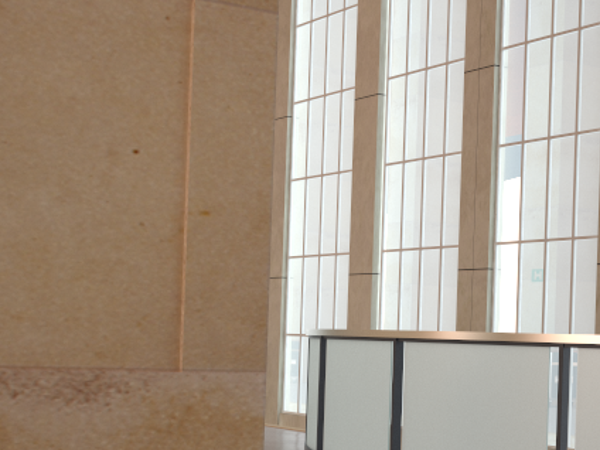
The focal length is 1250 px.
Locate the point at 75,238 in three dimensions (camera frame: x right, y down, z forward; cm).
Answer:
(-119, 7, 661)

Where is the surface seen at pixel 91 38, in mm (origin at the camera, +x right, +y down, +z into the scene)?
(-1110, -984, 6729)

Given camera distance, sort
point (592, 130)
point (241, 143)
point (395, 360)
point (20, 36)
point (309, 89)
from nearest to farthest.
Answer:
point (20, 36) < point (241, 143) < point (395, 360) < point (592, 130) < point (309, 89)

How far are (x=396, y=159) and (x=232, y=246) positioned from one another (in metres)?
17.4

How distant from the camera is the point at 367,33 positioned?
2517 cm

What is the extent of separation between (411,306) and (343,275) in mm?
2361

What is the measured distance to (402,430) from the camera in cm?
1329

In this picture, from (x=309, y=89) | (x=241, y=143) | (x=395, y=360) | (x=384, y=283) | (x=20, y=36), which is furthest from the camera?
(x=309, y=89)

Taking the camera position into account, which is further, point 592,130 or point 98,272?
point 592,130

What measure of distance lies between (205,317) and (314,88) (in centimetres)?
2025

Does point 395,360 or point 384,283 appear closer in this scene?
point 395,360

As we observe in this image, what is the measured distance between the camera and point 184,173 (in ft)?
22.9

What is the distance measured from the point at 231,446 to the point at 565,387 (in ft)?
17.3

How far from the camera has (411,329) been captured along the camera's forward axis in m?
23.5

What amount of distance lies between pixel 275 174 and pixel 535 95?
802cm

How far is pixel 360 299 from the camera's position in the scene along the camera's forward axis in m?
24.6

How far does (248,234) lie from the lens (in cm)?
715

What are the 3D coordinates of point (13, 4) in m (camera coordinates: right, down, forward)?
(-1.47, -1.12, 6.50)

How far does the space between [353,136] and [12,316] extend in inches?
766

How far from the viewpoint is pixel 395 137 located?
24344mm

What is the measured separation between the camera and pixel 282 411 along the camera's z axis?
2695 centimetres

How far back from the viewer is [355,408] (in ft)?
47.0
